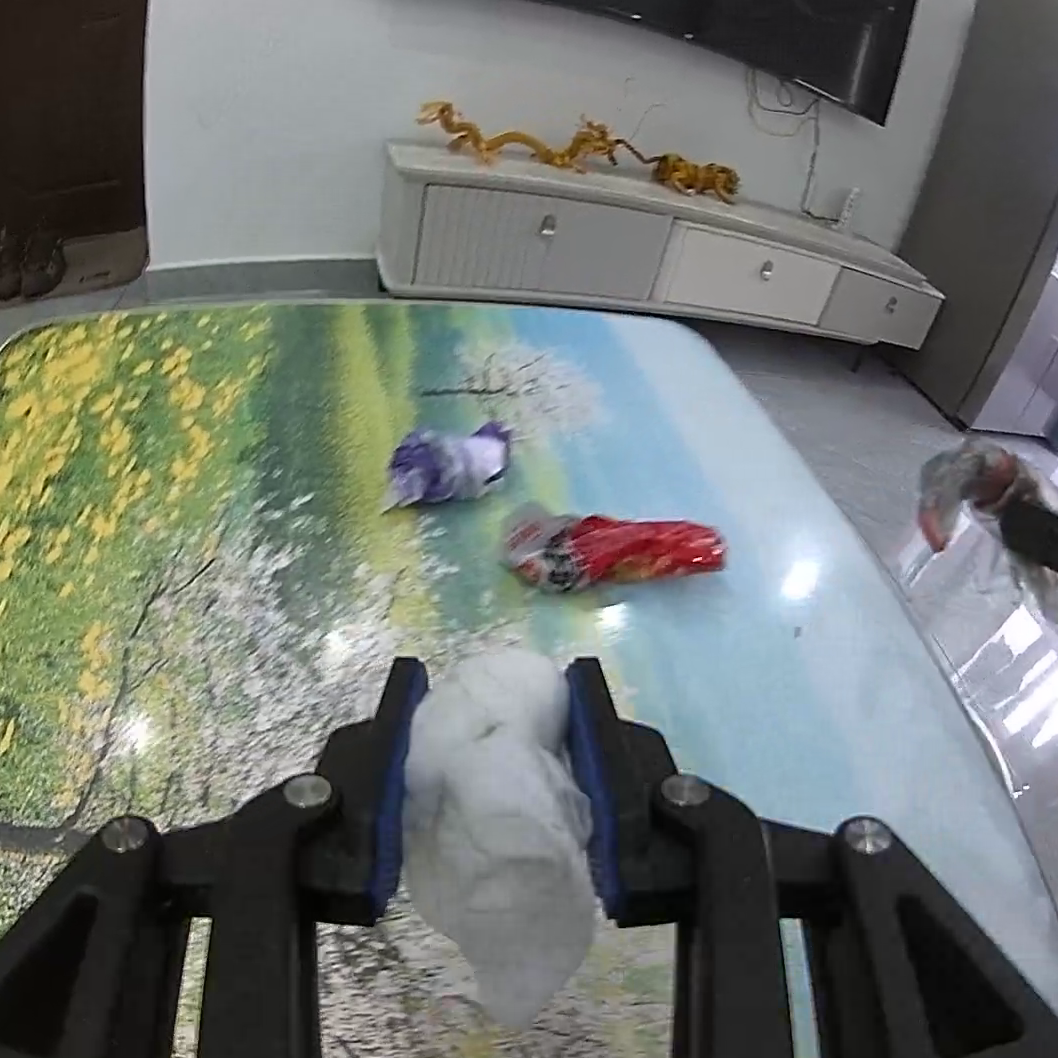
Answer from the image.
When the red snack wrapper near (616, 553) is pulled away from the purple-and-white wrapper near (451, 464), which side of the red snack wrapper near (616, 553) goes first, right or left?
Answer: right
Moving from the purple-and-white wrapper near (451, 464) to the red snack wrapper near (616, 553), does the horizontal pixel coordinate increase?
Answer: yes
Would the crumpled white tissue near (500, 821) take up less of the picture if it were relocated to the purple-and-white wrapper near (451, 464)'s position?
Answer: yes
